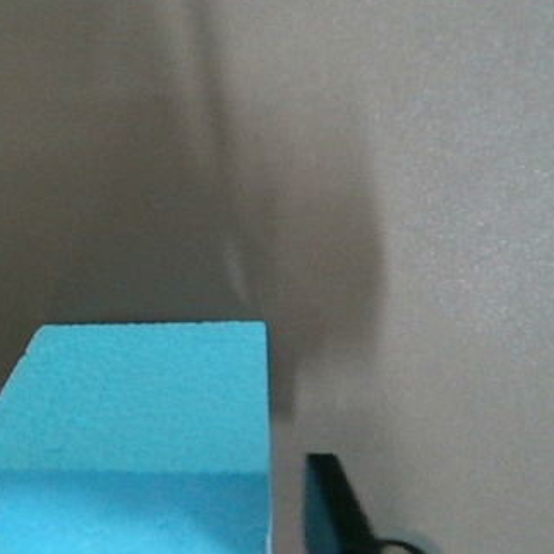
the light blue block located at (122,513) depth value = 11.6 cm
